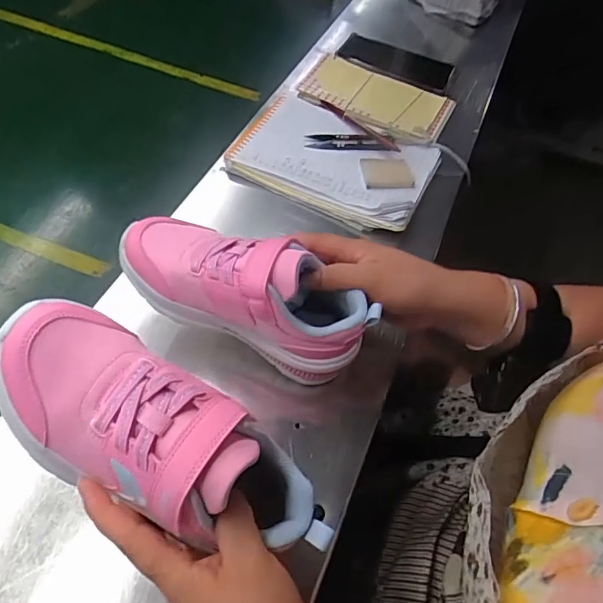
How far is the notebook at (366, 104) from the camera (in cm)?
67.3
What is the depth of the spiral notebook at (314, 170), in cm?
58.4
